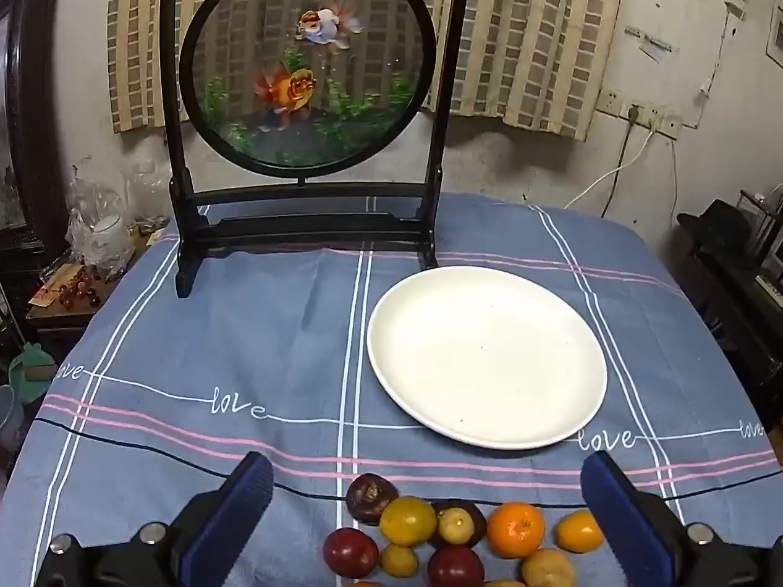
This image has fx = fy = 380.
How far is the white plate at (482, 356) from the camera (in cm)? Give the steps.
True size ≈ 25.5 cm
Edge pixels: (370, 319), (603, 396)
Apparent size = sqrt((603 - 370)^2 + (396 - 319)^2) = 245 px
Depth = focal length * true size / apparent size = 380 * 25.5 / 245 = 39.6 cm
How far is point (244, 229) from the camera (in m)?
0.475
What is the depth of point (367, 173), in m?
1.095
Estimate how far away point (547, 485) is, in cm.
31.2
